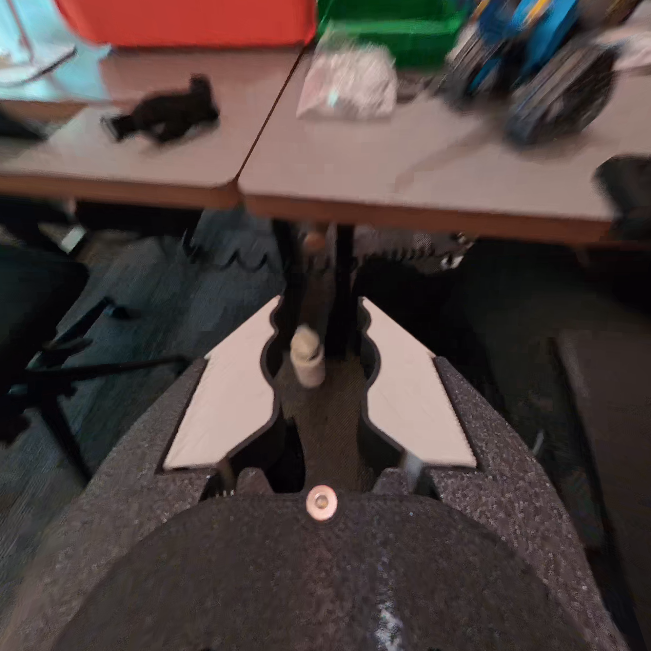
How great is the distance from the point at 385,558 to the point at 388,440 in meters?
0.026

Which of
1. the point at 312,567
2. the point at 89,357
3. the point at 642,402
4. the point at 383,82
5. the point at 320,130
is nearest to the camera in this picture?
the point at 312,567

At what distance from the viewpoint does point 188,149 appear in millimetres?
333

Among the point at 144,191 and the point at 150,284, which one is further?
the point at 150,284

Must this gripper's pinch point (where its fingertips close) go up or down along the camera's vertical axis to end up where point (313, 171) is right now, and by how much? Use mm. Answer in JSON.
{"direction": "up", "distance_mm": 158}

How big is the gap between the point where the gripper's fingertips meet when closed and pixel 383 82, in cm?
39.8

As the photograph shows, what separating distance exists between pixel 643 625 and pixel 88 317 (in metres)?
1.225

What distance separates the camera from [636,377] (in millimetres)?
185

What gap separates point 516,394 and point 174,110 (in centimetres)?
59.3

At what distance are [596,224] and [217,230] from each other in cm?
129.7

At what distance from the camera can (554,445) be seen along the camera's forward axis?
1.129 ft

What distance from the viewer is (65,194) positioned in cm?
33.1

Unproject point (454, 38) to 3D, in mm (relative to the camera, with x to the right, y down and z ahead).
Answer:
(184, -411, 392)

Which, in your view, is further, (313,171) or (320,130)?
(320,130)

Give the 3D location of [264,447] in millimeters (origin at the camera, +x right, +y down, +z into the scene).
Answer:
(-15, 31, 69)

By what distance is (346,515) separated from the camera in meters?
0.050

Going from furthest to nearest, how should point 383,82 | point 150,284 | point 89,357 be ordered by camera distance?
point 150,284, point 89,357, point 383,82

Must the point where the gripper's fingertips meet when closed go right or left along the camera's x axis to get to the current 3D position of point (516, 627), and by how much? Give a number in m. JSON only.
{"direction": "right", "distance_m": 0.027}

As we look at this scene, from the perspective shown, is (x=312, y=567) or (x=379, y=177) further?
(x=379, y=177)

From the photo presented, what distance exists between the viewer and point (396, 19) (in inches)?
22.04

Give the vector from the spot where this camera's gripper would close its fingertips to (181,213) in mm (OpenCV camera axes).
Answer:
(-226, -162, 277)

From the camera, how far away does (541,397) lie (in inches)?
14.51

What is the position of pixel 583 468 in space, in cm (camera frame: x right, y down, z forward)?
(16.3, 9.0, 17.3)

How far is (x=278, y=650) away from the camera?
0.120 ft

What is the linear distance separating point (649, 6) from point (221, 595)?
3.643 ft

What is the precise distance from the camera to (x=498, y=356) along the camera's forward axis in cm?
44.5

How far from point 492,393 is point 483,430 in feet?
1.557
